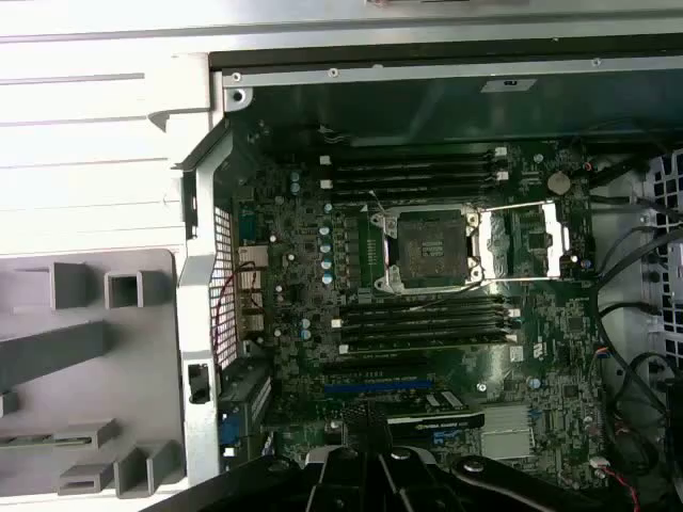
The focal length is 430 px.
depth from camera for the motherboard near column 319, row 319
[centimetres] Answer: 36.0 centimetres.
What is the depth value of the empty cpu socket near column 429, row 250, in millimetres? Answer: 363 millimetres.
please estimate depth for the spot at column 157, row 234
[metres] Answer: 0.381 metres.
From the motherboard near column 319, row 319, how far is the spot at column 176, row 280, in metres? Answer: 0.137 metres.
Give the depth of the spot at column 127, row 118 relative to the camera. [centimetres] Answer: 38.3 centimetres.
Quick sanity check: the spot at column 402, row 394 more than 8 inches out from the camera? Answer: Yes.
